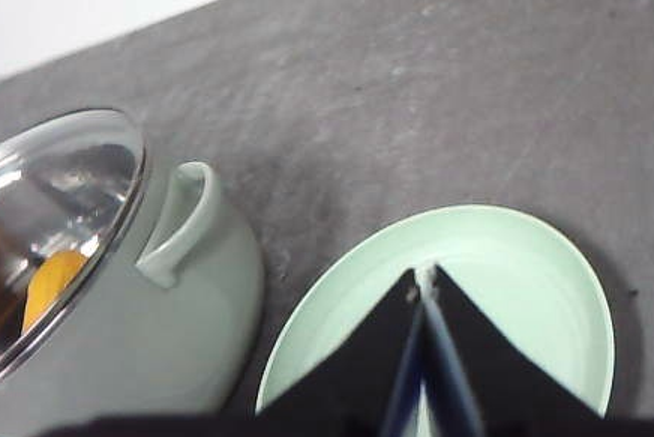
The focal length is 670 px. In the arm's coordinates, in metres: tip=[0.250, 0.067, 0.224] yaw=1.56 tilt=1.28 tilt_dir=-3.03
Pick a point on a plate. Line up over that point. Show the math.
Plate: at (533, 275)
Spot straight below the gripper: below the image
Error right in the image ≈ -0.011 m
Error up in the image ≈ 0.160 m
Image right, in the arm's axes = (cos(yaw), sin(yaw)) = (cos(1.56), sin(1.56)) = (0.011, 1.000)
Image up, in the arm's axes = (-sin(yaw), cos(yaw)) = (-1.000, 0.011)
Move = error right × image right + error up × image up = -0.011 × (0.011, 1.000) + 0.160 × (-1.000, 0.011) = (-0.160, -0.009) m
Goal = tip + move = (0.250, 0.067) + (-0.160, -0.009) = (0.090, 0.058) m
Distance to move = √((-0.160)² + (-0.009)²) = 0.160 m
Lined up to begin with (within 0.02 m)? 0.160 ≥ 0.02, so no
